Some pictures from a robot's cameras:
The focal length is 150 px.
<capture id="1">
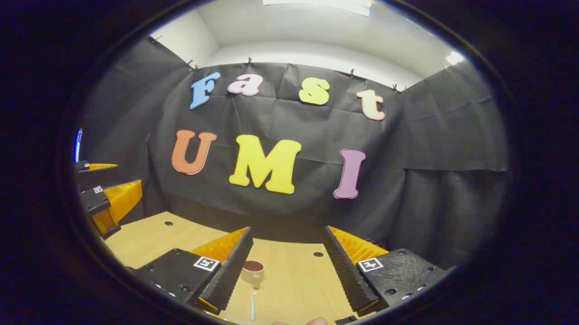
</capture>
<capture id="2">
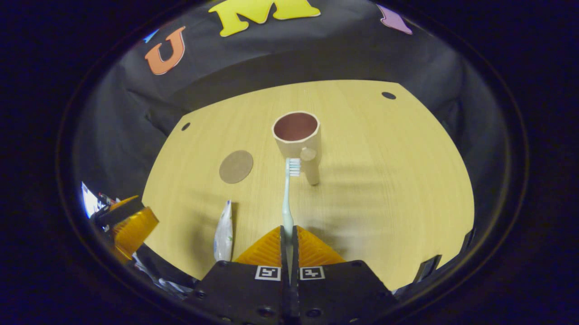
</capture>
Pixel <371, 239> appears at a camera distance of 188 millimetres.
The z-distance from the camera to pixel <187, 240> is 243 millimetres.
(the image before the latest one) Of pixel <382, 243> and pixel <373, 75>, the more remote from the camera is pixel <373, 75>.
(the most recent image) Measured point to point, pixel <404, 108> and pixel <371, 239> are 453 millimetres apart.
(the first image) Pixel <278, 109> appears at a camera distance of 778 millimetres.
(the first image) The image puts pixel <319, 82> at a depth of 801 millimetres.
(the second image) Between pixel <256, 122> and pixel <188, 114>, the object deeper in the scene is pixel <188, 114>.
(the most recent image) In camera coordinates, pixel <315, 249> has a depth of 95 millimetres.
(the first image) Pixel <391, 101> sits 769 millimetres from the camera.
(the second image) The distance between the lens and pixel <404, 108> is 332 millimetres.
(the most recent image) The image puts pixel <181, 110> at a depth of 575 millimetres.
